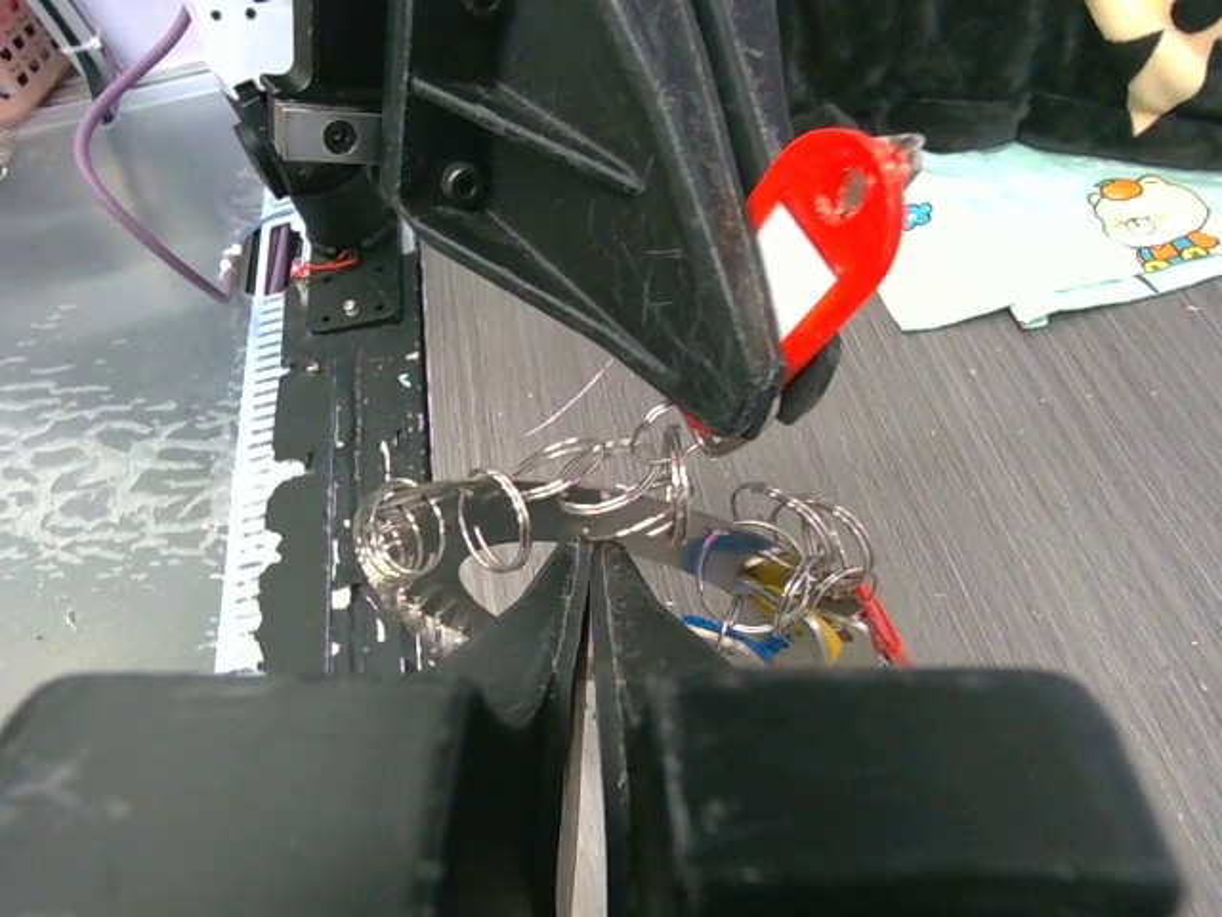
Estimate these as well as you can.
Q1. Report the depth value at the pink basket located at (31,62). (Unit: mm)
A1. 726 mm

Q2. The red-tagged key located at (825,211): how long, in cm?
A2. 3.0 cm

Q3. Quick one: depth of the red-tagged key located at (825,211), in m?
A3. 0.091 m

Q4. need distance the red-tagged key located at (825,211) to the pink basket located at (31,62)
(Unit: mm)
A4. 936 mm

